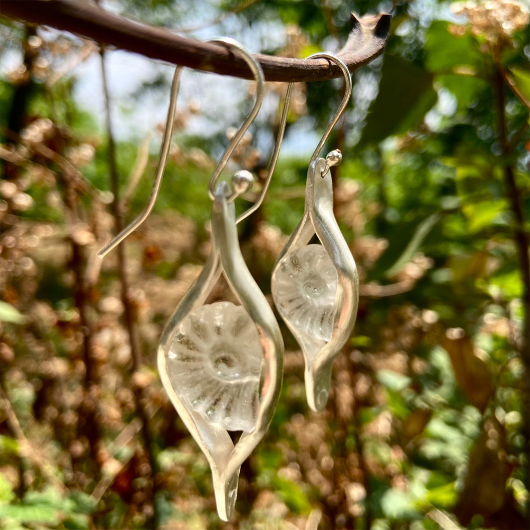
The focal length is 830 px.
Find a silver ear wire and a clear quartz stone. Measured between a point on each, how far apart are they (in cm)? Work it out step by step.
Silver ear wire: at (223, 158), depth: about 8.8 cm
Clear quartz stone: at (218, 365), depth: about 8.8 cm
Offset in the image plane: about 2.2 cm
Depth offset = 8.8 - 8.8 = 0.0 cm
Total distance = sqrt(offset in the image plane^2 + depth offset^2) = sqrt(2.2^2 + 0.0^2) = 2.2 cm
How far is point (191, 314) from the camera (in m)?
0.087
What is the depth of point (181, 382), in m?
0.088
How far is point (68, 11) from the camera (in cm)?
7.0
